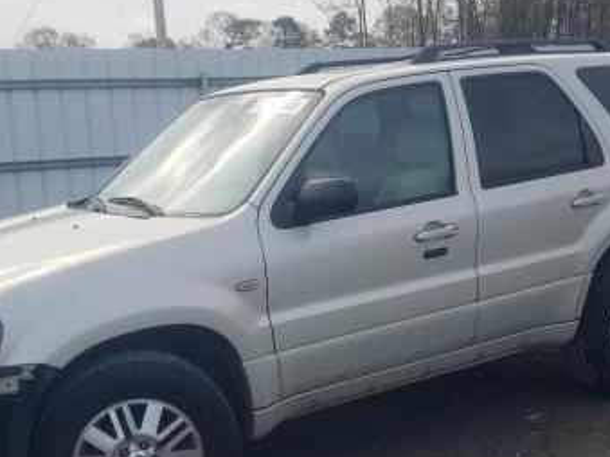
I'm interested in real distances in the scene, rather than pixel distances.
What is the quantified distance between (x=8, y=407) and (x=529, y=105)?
315 cm

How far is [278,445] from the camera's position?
16.3 ft

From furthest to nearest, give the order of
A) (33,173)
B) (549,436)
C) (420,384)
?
(33,173) → (420,384) → (549,436)

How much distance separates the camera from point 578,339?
5224 mm

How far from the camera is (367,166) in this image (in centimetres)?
444

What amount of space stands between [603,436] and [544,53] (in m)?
2.20

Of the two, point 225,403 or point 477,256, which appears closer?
point 225,403

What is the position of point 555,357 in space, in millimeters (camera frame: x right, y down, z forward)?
(1646, 849, 6139)

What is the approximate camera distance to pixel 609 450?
4637mm

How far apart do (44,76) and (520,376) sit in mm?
8080

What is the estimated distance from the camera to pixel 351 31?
37.5 m

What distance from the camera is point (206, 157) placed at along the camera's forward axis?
458 centimetres

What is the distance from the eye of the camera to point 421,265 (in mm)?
4434

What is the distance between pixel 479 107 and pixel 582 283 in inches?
44.4

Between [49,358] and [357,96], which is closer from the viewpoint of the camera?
[49,358]

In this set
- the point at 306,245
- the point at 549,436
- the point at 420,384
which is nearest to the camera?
the point at 306,245

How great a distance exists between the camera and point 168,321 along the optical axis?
368cm

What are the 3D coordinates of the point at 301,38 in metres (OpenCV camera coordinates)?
(-0.15, -6.90, 34.71)

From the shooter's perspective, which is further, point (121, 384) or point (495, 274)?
point (495, 274)

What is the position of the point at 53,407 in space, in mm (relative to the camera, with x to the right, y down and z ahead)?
(-958, 679, 3464)

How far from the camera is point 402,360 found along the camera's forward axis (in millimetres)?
4431

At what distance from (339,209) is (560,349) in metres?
2.03

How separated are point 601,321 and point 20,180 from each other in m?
8.56
